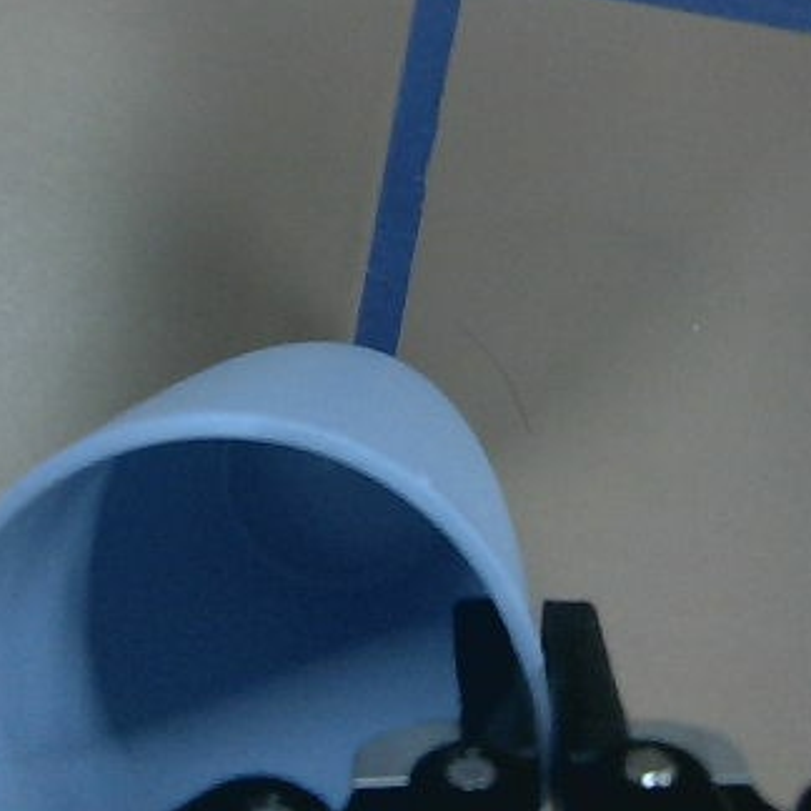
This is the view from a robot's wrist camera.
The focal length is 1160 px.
**Question:** Is the cup right of the gripper or left of it?
**Answer:** Left.

**Question:** Report the depth value at the cup.
**Answer:** About 0.219 m.

